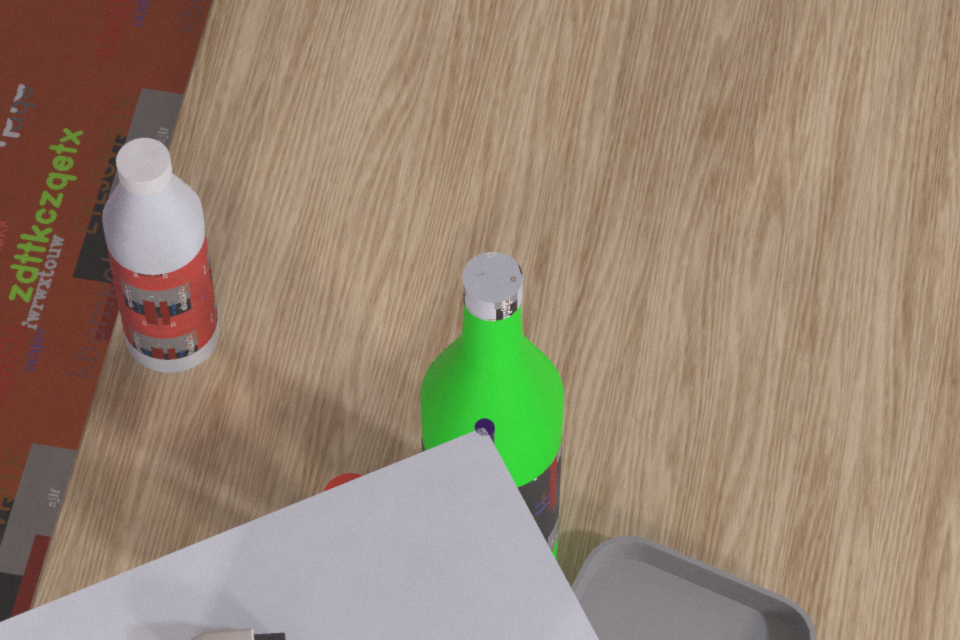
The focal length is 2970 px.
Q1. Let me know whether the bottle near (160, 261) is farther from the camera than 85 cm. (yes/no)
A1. yes

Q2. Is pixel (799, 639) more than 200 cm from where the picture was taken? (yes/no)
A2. no

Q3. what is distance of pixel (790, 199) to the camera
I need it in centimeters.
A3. approximately 186 cm

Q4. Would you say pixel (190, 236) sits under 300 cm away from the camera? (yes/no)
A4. yes

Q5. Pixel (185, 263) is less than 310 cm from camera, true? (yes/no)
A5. yes

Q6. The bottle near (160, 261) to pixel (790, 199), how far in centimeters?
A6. approximately 41 cm

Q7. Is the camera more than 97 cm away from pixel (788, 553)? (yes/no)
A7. yes

